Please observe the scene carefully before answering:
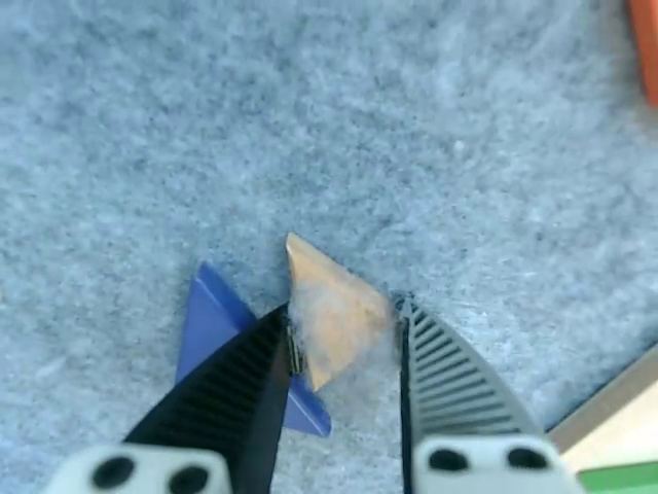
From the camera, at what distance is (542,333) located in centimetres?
12.2

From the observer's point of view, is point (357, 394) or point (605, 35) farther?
point (357, 394)

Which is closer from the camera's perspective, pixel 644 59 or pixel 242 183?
pixel 644 59

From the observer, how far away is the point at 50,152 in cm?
10.4

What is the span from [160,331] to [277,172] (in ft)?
0.19

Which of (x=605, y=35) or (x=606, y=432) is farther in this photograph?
(x=606, y=432)

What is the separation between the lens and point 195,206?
4.29 inches

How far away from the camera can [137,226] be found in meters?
0.11

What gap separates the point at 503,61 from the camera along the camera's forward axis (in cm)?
9.0

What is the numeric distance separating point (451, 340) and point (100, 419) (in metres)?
0.12

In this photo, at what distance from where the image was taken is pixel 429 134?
0.10m

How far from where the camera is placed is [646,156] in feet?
0.32

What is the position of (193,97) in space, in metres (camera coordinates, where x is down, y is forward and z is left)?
(-0.031, 0.096, 0.028)

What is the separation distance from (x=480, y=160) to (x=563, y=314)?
0.05m

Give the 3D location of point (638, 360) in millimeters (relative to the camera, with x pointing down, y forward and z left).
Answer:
(30, 123, -82)

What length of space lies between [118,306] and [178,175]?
0.145 feet

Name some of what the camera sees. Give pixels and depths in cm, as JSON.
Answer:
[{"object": "dark blue triangle", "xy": [217, 327], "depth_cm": 11.8}, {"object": "tan triangle", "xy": [335, 308], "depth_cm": 11.6}]

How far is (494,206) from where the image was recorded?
0.10 metres
